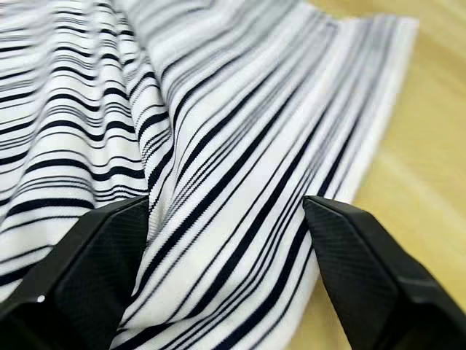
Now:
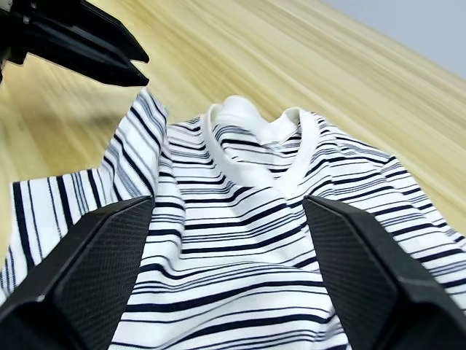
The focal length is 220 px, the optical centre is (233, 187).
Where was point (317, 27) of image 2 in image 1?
out of view
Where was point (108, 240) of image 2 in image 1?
on the gripper
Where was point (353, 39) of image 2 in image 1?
out of view
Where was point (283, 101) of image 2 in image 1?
out of view
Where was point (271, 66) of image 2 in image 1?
out of view
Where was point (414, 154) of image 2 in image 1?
out of view
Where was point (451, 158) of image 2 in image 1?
out of view
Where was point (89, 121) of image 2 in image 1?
out of view
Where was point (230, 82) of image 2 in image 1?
out of view
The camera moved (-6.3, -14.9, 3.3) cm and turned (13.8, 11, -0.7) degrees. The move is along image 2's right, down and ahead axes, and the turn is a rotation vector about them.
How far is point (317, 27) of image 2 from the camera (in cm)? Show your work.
In image 1: out of view, so can't triangulate
Estimated depth ≈ 49.4 cm
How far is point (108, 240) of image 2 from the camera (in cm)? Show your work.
In image 1: it moves with the camera, so can't triangulate
Estimated depth ≈ 6.7 cm
